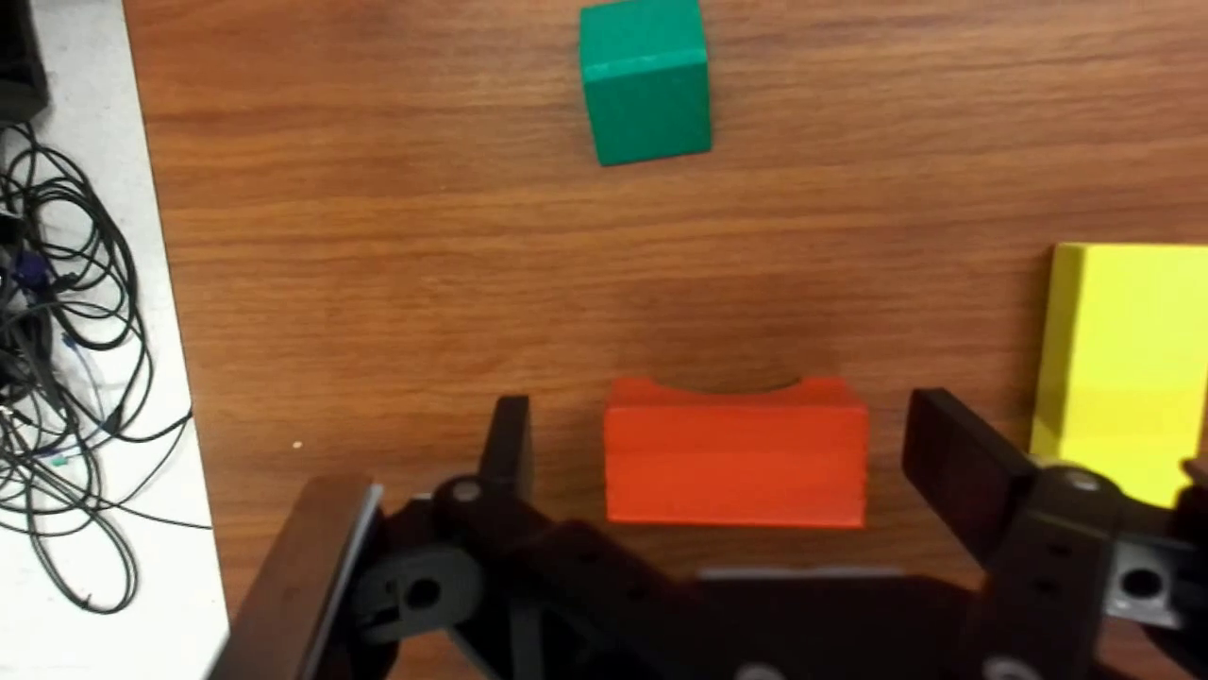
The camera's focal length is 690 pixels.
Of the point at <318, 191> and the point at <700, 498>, the point at <318, 191> is lower.
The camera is 19.0 centimetres above the table.
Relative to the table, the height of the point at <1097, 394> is 2.1 centimetres.
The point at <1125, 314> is 2.1 centimetres above the table.
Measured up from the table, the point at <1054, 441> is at 1.9 centimetres.
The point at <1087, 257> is 2.0 centimetres above the table.
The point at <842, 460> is 3.3 centimetres above the table.
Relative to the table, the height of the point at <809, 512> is 3.2 centimetres.
